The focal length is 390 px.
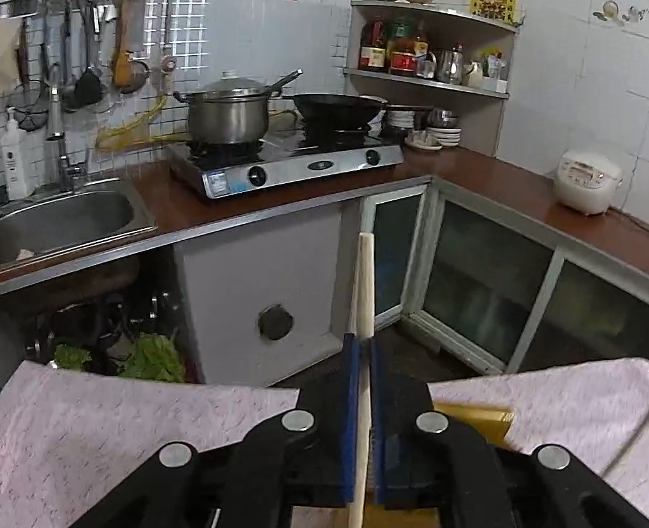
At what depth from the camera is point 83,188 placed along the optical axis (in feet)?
3.368

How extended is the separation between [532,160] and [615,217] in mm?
494

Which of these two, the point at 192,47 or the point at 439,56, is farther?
the point at 439,56

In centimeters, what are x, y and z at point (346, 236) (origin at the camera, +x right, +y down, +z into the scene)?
(7.1, -9.2, 129.0)

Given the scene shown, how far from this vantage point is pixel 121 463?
1.188ft

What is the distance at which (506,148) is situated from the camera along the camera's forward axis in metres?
1.621

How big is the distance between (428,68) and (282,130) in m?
0.696

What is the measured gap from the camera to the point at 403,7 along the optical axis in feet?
4.365

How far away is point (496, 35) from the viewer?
143.0 cm

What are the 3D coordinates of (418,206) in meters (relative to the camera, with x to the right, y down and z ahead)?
(0.339, -0.210, 1.386)

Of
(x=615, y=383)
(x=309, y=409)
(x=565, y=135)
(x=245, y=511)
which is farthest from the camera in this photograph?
(x=565, y=135)

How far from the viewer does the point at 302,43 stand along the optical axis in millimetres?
1411

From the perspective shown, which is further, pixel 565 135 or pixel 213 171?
pixel 565 135

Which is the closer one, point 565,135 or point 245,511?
point 245,511

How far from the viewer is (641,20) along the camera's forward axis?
35.79 inches

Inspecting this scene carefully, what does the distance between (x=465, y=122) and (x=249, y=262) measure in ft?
4.315

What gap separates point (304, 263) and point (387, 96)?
975 mm

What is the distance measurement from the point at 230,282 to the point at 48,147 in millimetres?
762

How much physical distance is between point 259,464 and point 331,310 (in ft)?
4.591

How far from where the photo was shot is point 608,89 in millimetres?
1143

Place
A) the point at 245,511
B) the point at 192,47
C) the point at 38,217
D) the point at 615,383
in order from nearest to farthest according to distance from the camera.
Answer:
the point at 245,511, the point at 615,383, the point at 38,217, the point at 192,47

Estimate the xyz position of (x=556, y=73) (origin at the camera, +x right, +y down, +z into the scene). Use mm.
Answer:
(971, -813, 1307)

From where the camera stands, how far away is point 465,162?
1548 millimetres
